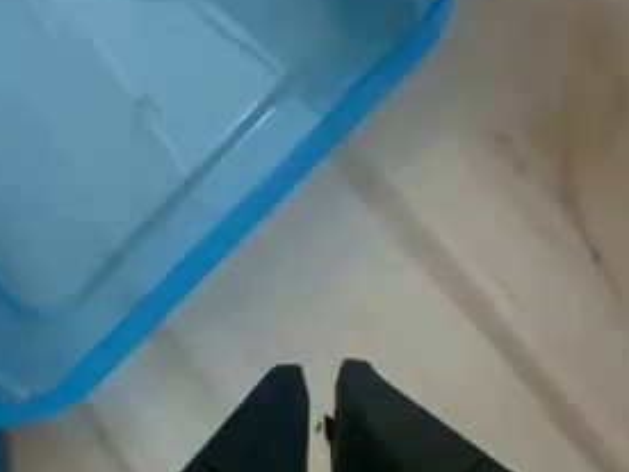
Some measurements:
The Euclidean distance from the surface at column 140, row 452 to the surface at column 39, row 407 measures 24 millimetres.
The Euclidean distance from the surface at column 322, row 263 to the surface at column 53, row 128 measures 74 millimetres.
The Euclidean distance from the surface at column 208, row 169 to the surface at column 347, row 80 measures 34 millimetres.
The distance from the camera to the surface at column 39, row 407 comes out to 152 millimetres.
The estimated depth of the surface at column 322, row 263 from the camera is 148 millimetres.
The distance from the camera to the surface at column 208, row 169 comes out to 158 millimetres.
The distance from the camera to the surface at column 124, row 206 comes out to 163 millimetres.
